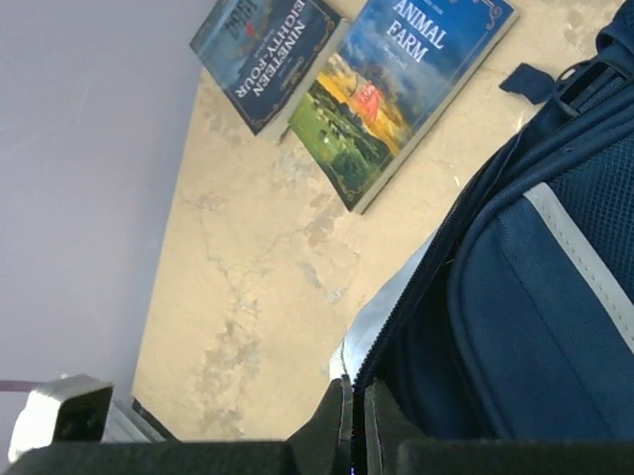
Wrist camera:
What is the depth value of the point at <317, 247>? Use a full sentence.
From the viewpoint of this photo, the point at <317, 247> is 521 mm away.
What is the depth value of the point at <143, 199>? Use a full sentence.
From the viewpoint of this photo, the point at <143, 199> is 717 mm away.
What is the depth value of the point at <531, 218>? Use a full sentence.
From the viewpoint of this photo, the point at <531, 218> is 240 mm away.
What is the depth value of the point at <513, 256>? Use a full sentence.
From the viewpoint of this photo, the point at <513, 256> is 239 mm away.
